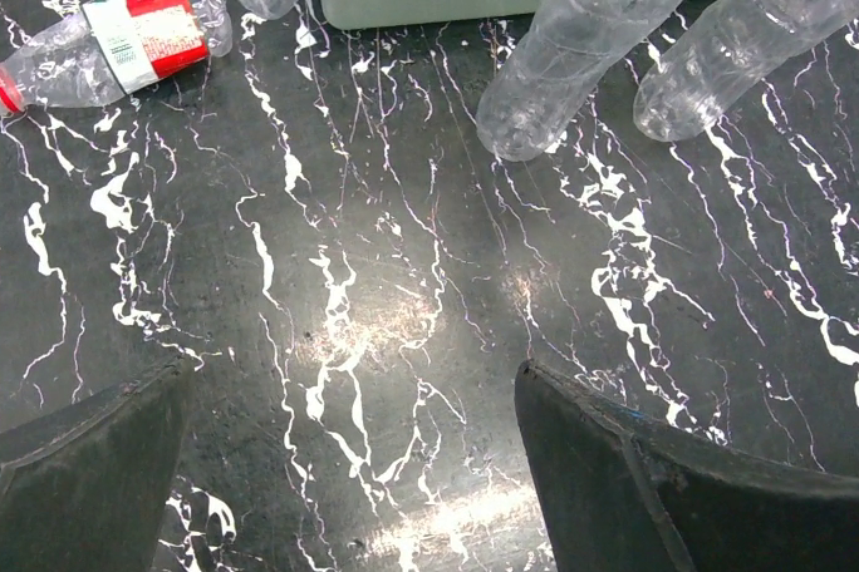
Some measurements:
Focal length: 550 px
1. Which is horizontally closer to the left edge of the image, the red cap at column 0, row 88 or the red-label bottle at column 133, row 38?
The red cap.
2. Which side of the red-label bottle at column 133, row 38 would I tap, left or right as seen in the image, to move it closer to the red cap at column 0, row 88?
Right.
